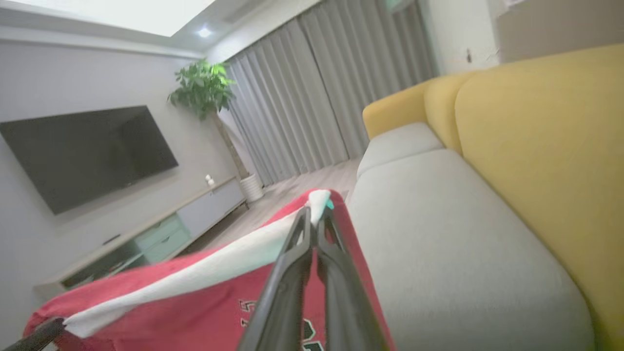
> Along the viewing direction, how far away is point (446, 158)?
roughly 116.8 cm
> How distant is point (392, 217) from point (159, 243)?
roughly 212.8 cm
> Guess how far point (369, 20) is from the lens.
roughly 303.9 cm
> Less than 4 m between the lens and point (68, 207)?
yes
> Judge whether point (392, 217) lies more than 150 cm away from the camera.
no
